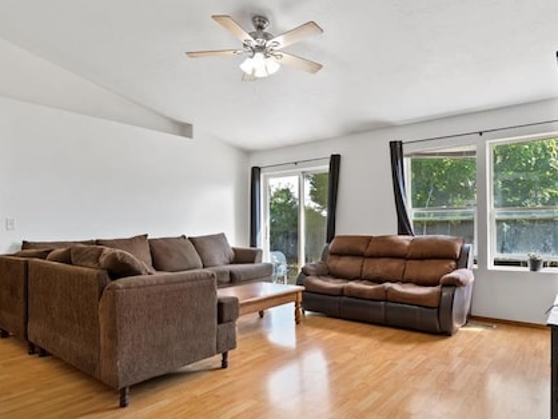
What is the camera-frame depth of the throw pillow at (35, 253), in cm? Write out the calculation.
Edge pixels: (16, 252), (48, 254)
Real size across the view ≈ 30.3 cm
Size in the image = √((48 − 16)² + (254 − 252)²) = 32 px
Focal length ≈ 380 px
Distance = focal length × real size / size in the image = 380 × 30.3 / 32 = 359.8 cm
